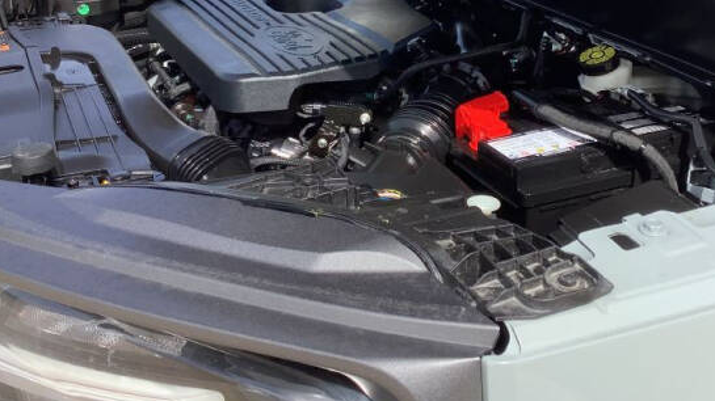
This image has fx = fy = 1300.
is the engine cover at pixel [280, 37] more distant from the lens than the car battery Yep.
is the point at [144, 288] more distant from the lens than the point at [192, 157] Nope.
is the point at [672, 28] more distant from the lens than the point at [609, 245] Yep.
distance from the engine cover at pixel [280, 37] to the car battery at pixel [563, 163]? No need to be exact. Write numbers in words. Sixty-three centimetres.
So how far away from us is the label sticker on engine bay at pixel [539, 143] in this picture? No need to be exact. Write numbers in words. One hundred seventy-three centimetres.
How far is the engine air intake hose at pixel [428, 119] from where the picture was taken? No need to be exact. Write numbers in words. One hundred eighty-six centimetres.
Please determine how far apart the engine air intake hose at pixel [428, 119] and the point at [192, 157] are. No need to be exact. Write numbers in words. Thirty-four centimetres.
